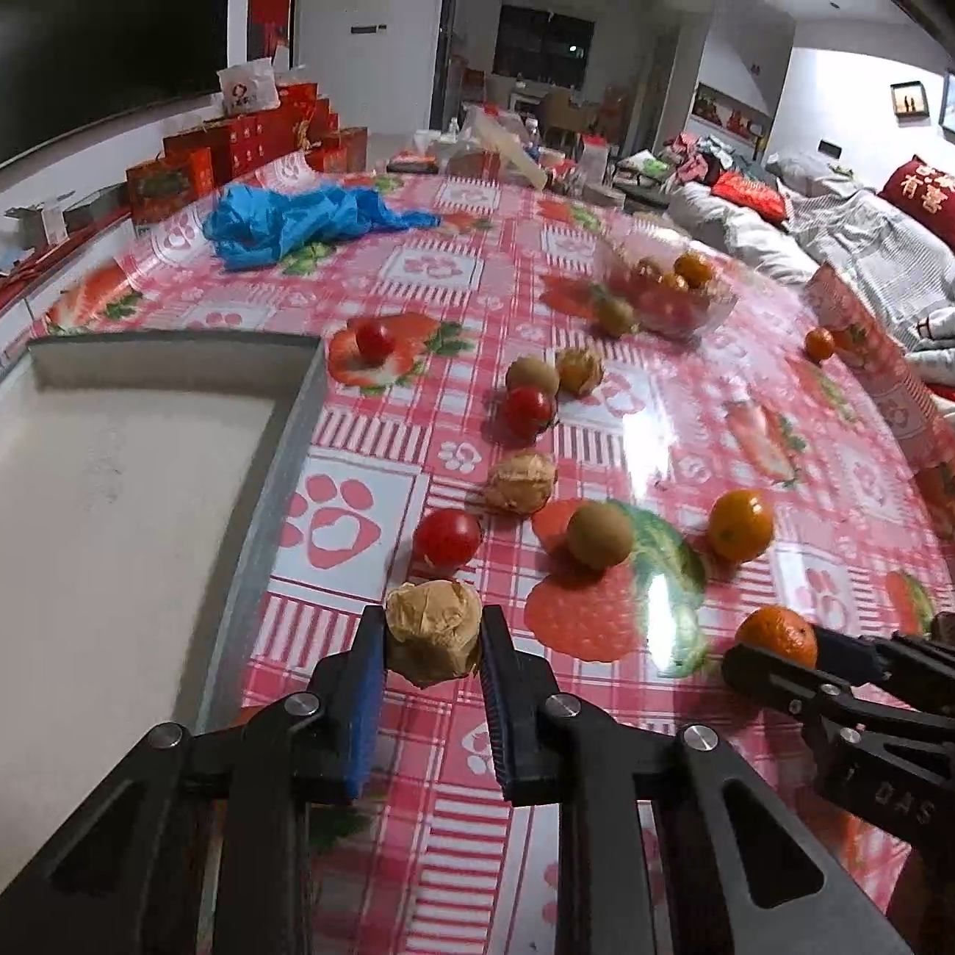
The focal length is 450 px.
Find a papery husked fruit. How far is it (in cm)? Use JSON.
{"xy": [433, 632], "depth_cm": 10.5}
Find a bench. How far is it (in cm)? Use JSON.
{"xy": [687, 441], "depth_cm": 23.2}
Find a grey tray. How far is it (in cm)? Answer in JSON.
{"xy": [85, 514], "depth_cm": 16.5}
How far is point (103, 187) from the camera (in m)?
1.205
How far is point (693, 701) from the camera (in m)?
0.144
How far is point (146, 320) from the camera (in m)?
0.267
